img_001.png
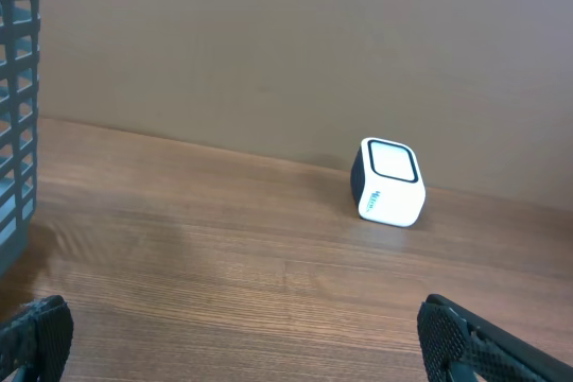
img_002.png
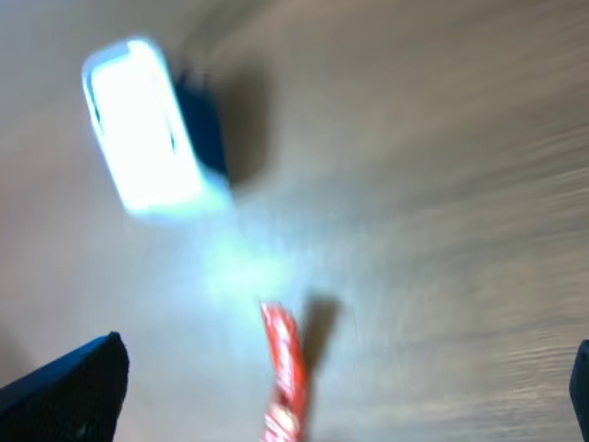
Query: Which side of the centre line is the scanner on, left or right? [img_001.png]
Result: right
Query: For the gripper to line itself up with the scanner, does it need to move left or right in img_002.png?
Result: left
